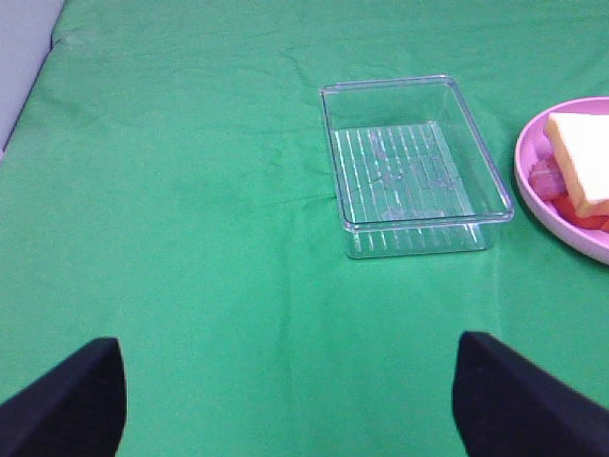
- Say whether the plate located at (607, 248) is left of the gripper. True or false?
- false
- How far forward until the jaws are level with the plate?
- 0.276 meters
